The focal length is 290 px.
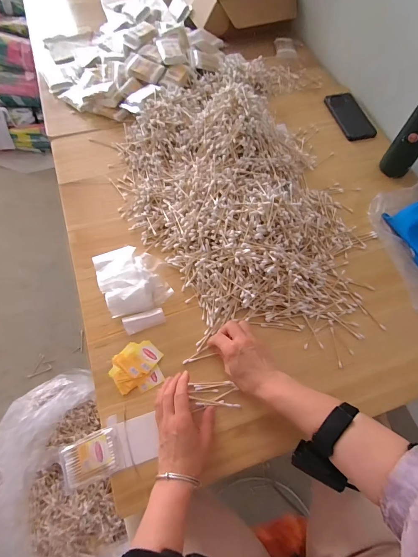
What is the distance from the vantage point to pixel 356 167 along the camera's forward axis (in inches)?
24.89

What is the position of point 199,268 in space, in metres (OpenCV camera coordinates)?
(-0.014, -0.015, 0.505)

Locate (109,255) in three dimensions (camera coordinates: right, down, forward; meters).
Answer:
(-0.169, -0.037, 0.518)

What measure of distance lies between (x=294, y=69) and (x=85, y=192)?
1.993 feet

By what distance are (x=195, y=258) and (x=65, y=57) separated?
0.694 meters

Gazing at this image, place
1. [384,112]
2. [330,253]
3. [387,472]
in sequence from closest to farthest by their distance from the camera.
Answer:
1. [387,472]
2. [330,253]
3. [384,112]

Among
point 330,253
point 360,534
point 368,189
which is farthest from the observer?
point 368,189

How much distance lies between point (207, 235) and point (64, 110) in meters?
0.499

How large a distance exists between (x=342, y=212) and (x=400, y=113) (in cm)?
26.5

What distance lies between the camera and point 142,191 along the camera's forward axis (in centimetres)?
58.2

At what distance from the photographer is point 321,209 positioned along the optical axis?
0.579 m

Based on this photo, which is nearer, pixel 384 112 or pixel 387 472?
pixel 387 472

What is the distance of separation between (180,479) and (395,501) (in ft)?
0.770

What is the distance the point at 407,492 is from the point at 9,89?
171.2cm

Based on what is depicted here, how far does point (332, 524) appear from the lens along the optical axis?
0.375 metres

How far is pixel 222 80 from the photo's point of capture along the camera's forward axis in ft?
2.269

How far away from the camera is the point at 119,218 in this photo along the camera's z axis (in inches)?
23.11

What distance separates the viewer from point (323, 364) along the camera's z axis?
1.491 ft

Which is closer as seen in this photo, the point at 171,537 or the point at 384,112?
the point at 171,537

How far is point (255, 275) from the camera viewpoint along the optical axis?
494mm

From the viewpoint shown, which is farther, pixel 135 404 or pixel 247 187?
pixel 247 187

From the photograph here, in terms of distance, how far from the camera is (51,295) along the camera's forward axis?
98.5 cm

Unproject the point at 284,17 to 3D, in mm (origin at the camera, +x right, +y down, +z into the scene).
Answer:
(202, -679, 818)
